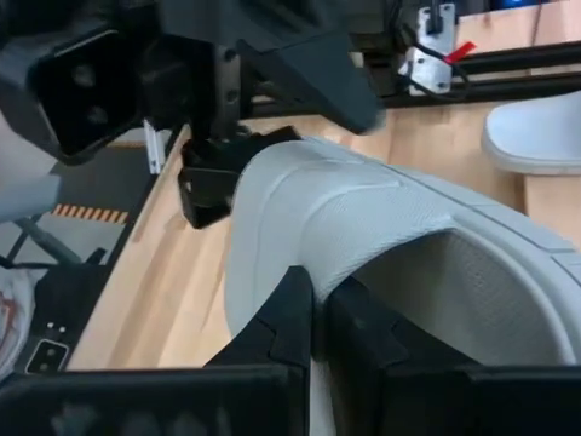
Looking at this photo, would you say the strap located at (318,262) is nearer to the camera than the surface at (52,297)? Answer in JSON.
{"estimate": true}
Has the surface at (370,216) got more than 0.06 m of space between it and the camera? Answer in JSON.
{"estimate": true}
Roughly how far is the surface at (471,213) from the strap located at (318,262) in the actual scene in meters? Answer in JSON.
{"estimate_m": 0.043}
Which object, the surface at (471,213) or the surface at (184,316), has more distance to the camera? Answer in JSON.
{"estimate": "surface at (184,316)"}
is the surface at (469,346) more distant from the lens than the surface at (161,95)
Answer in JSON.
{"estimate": false}
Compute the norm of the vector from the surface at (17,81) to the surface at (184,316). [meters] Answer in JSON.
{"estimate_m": 0.402}
